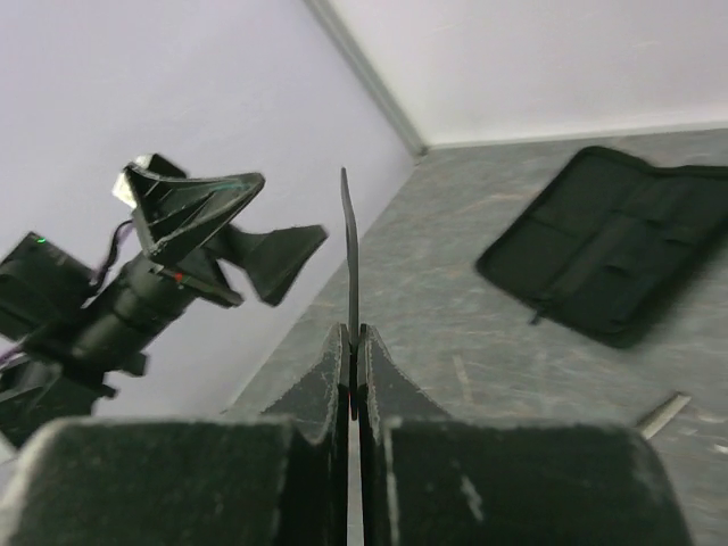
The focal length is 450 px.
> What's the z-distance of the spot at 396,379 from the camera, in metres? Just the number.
0.098
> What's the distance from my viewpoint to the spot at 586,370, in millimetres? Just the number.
415
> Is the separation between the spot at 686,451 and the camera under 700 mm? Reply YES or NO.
YES.
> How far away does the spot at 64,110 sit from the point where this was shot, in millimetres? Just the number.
615
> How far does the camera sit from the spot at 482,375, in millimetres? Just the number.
481
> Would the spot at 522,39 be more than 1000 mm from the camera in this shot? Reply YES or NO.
NO.
